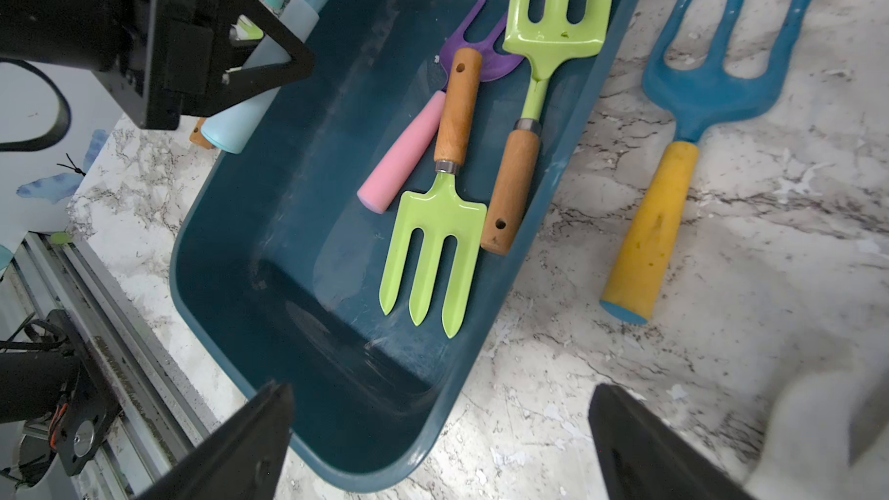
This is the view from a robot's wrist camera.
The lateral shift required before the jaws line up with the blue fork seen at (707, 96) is 6.5 in to the right.
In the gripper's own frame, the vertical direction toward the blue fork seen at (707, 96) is up.
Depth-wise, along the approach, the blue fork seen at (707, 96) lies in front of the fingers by 5.7 in.
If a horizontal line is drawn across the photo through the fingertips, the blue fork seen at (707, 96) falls above it.
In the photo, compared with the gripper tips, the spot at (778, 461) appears lower.
